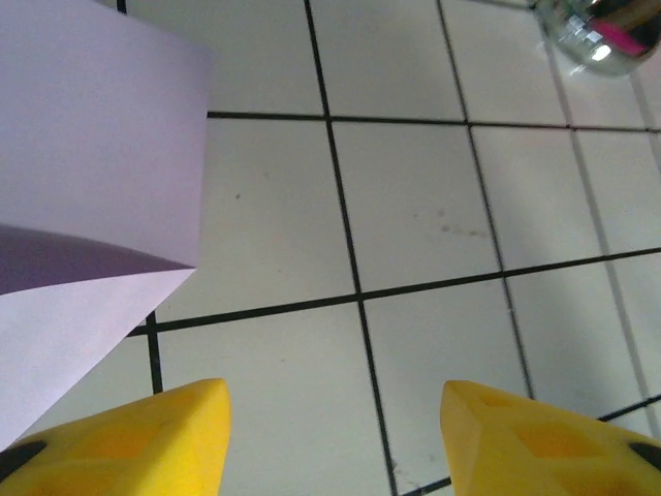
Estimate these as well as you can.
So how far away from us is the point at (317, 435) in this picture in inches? 7 in.
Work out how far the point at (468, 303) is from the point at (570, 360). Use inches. 3 in.
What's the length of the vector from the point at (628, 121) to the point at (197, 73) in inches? 13 in.
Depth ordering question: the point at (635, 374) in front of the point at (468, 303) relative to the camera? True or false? False.
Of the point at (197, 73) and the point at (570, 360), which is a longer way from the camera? The point at (570, 360).
